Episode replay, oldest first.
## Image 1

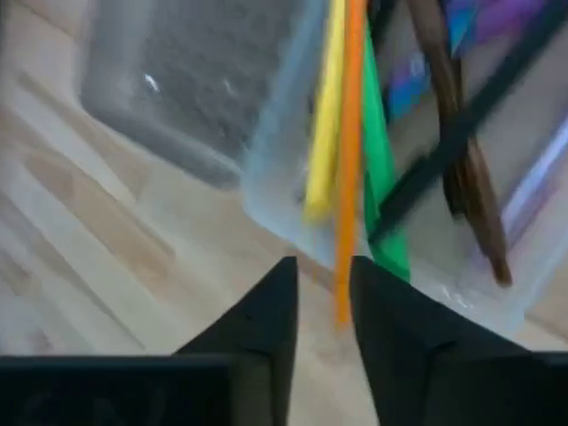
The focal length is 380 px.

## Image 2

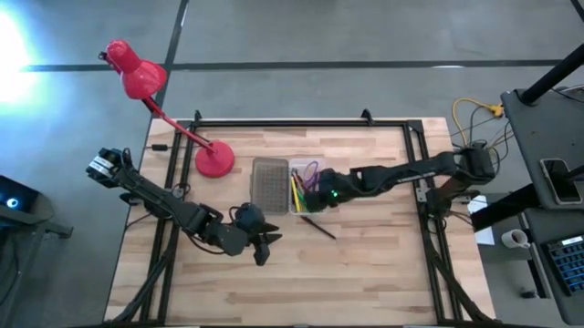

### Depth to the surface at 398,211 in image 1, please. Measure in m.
The depth is 0.154 metres.

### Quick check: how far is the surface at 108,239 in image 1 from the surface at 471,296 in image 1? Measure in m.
approx 0.274 metres

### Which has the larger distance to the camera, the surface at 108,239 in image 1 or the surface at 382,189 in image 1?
The surface at 108,239 in image 1, by depth.

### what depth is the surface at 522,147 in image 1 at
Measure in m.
0.155 metres or so.

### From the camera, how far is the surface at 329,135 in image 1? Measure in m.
About 0.171 metres from the camera.

